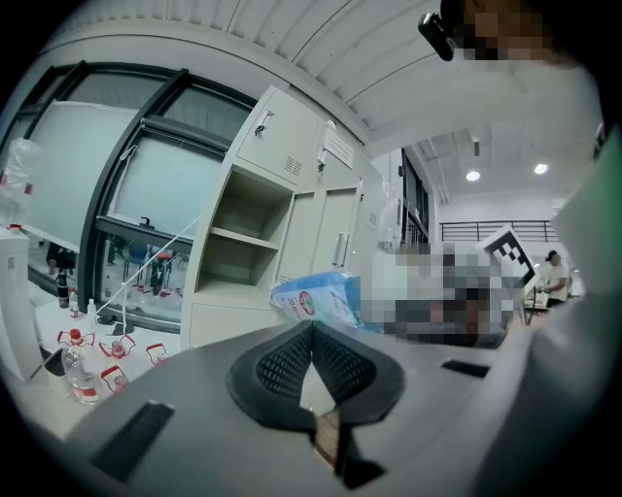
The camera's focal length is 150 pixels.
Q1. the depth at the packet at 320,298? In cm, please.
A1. 16.4 cm

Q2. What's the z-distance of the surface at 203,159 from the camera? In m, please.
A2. 0.912 m

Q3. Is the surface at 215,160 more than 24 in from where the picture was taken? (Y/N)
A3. Y

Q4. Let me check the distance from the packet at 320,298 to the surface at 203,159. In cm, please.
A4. 138.3 cm

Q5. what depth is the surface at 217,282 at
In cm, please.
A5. 55.2 cm

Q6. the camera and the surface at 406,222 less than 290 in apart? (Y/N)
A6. Y

